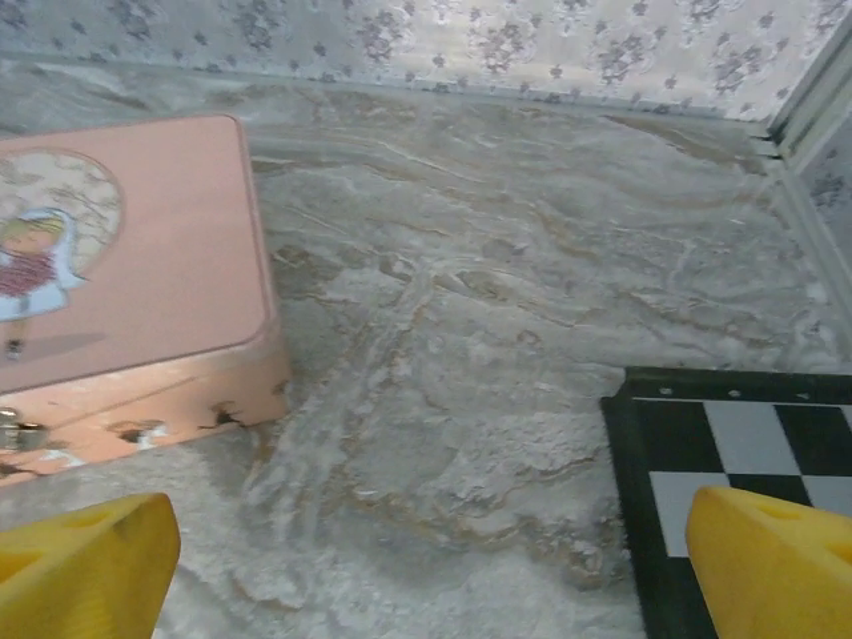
By how much, and which way, is the box at (143, 338) off to the side of the gripper? Report lengths in metres. Count right as positive.

-0.127

Give the depth of the box at (143, 338) relative to the camera. Report lengths in metres.

0.227

